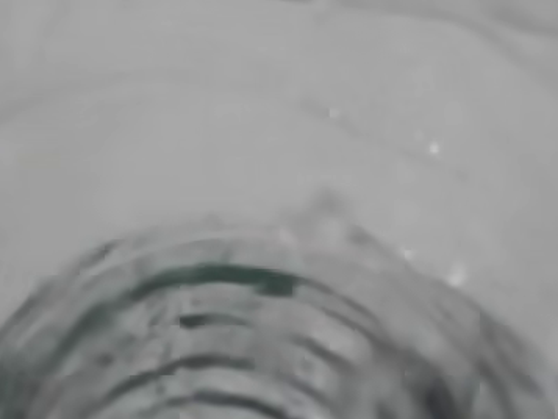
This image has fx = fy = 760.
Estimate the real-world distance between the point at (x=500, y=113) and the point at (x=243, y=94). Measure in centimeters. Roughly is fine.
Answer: 12 centimeters
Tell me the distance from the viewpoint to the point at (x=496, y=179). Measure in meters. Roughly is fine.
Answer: 0.34 meters
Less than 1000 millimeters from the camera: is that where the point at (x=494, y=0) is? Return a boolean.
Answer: True
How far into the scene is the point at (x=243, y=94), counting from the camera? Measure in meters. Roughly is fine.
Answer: 0.38 meters
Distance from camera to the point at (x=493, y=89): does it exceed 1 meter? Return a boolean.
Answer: False
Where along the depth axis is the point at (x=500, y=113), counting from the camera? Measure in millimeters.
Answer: 375 millimeters
